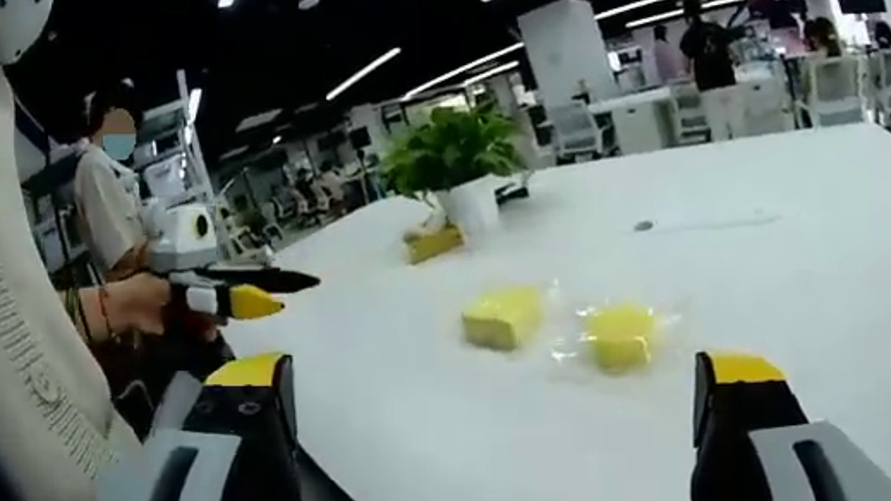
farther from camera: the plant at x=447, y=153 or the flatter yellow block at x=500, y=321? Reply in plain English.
Ranking the plant at x=447, y=153 and the flatter yellow block at x=500, y=321 by depth, the farther comes out as the plant.
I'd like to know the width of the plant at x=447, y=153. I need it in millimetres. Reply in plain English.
For the plant at x=447, y=153, the width is 191 mm.
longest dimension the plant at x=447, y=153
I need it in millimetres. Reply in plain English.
In real life, the plant at x=447, y=153 is about 349 mm long.
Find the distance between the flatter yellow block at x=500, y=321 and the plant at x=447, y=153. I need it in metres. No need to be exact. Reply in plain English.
Measured in 3D, the distance from the flatter yellow block at x=500, y=321 to the plant at x=447, y=153 is 0.47 m.
